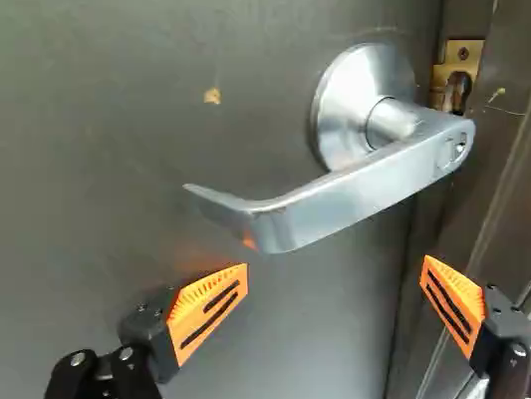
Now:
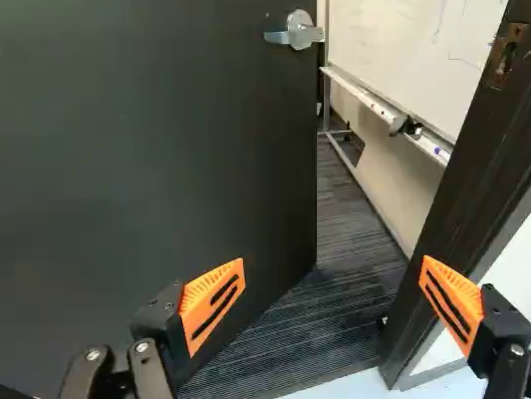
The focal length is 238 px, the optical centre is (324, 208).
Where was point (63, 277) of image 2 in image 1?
out of view
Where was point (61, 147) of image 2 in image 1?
out of view
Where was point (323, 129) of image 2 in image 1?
hidden
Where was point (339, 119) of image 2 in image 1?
hidden
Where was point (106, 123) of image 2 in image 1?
out of view
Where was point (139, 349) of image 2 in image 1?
on the gripper
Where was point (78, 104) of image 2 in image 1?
out of view
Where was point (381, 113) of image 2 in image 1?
hidden
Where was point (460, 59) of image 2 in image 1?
hidden
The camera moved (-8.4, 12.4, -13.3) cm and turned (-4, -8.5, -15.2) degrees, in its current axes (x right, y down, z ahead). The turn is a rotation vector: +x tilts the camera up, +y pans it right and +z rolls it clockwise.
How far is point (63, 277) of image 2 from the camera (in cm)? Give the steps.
Match in image 1: out of view, so can't triangulate
Estimated depth ≈ 43.1 cm
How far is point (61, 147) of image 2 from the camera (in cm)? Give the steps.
Match in image 1: out of view, so can't triangulate
Estimated depth ≈ 36.5 cm
